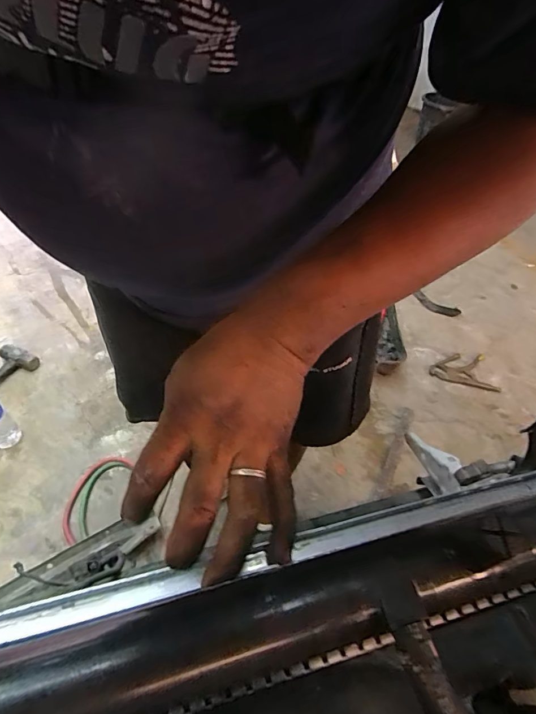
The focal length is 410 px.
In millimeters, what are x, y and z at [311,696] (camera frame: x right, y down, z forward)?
(21, 162, 195)

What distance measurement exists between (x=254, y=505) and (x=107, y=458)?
103.9 cm

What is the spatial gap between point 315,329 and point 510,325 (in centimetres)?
157.5

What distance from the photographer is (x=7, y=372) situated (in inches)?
50.96

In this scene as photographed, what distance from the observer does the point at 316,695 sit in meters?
0.196

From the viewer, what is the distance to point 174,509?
1109 mm

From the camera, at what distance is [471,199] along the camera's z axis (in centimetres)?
25.5

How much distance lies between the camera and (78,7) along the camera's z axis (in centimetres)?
16.1

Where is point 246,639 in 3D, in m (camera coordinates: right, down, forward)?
(-0.010, 0.125, 0.182)

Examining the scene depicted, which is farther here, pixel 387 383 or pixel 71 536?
pixel 387 383

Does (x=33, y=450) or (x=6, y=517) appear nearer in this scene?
(x=6, y=517)

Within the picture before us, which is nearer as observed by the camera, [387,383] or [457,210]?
[457,210]

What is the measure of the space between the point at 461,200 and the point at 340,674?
275 millimetres

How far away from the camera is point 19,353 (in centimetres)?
132.0

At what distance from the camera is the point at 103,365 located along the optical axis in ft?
4.447

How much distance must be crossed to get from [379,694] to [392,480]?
1020mm

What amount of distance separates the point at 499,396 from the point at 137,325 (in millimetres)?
1308

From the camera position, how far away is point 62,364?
4.404 feet

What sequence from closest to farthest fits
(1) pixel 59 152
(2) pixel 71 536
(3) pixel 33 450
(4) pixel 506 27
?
(4) pixel 506 27, (1) pixel 59 152, (2) pixel 71 536, (3) pixel 33 450

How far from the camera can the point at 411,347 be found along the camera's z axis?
4.779ft

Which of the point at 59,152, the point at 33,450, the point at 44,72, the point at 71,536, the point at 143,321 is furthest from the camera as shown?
the point at 33,450

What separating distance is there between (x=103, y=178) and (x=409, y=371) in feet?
4.290

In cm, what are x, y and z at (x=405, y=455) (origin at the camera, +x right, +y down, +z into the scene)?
(40.8, 29.5, 122.8)
